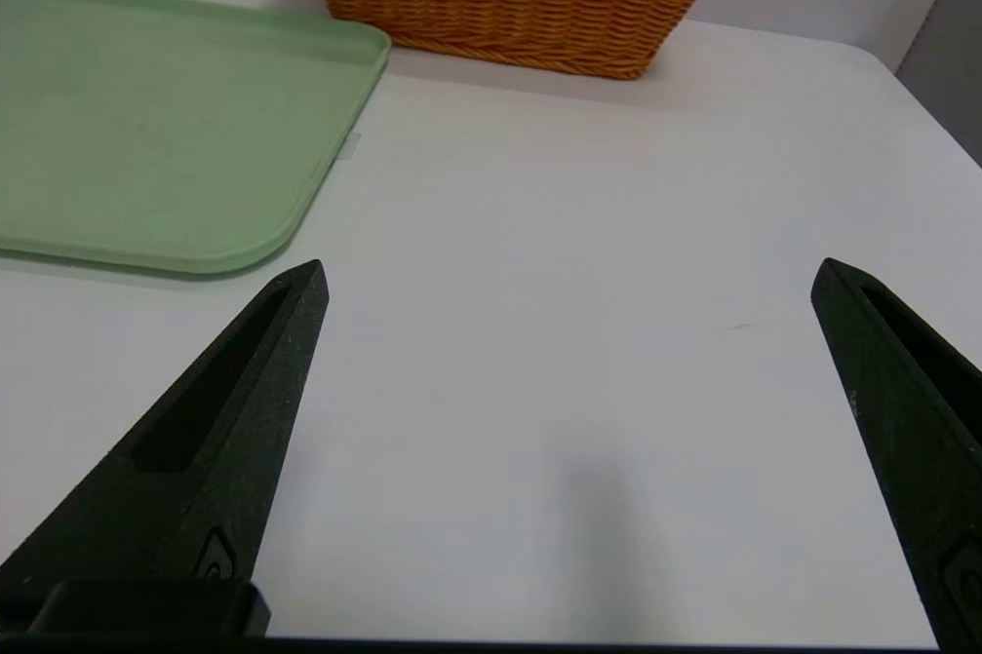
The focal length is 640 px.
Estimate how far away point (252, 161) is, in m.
0.32
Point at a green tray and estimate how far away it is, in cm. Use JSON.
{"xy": [120, 124], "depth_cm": 33.0}
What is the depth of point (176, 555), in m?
0.07
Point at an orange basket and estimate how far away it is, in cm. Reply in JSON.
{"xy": [567, 12], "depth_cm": 40.6}
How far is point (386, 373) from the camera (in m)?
0.23
